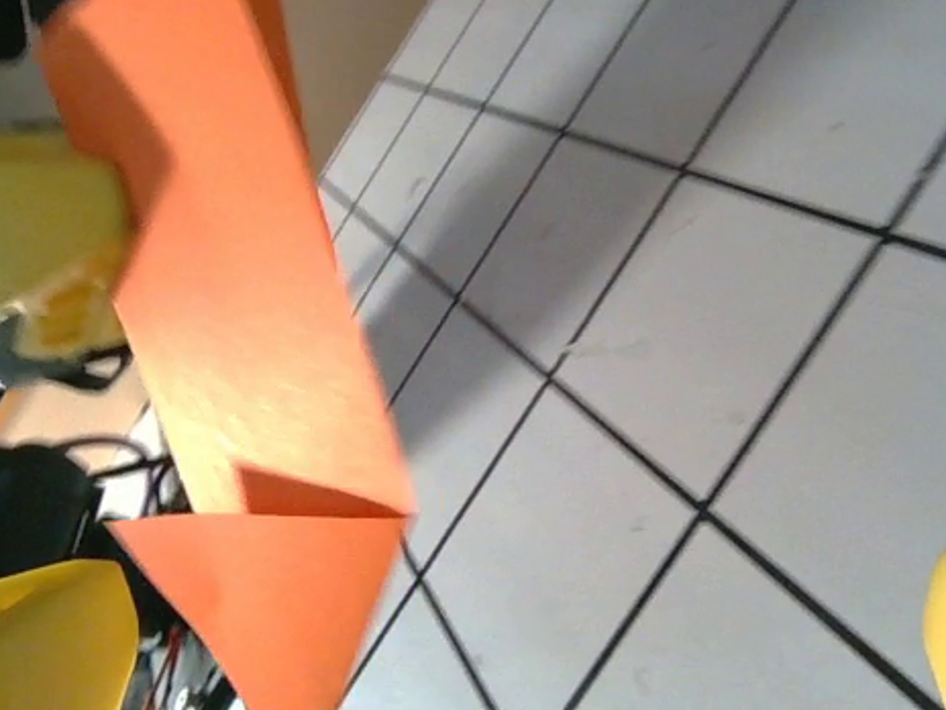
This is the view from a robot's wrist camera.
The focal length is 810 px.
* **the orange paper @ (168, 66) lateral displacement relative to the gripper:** 0.057 metres to the left
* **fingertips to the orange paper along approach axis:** 0.065 metres
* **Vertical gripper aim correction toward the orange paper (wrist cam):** up
